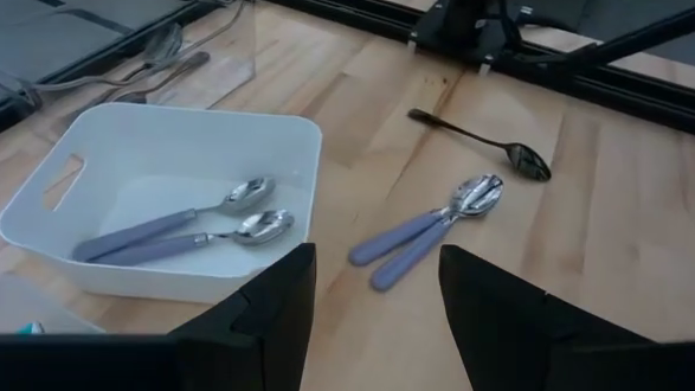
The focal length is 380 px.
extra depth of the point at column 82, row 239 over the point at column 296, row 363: 226 mm
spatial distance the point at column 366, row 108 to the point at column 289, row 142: 155 mm
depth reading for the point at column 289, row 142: 338 mm
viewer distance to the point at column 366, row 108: 461 mm
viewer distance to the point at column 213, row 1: 580 mm
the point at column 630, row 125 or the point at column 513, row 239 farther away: the point at column 630, row 125
